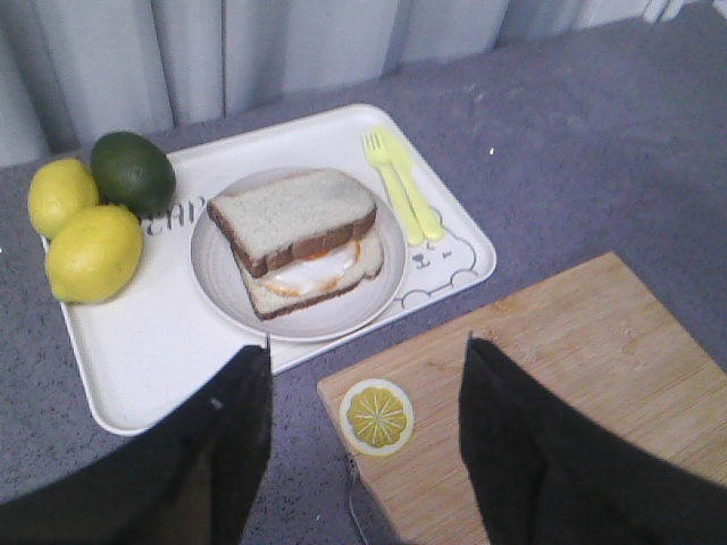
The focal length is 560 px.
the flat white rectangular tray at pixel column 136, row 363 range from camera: 44 cm
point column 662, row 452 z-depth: 43 cm
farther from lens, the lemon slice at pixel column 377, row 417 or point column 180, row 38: point column 180, row 38
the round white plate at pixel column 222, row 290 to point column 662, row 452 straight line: 38 cm
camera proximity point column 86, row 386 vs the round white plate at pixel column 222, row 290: point column 86, row 386
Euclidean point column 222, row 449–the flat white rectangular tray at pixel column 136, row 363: 40 cm
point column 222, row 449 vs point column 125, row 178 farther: point column 125, row 178
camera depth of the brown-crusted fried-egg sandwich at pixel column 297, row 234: 47 cm
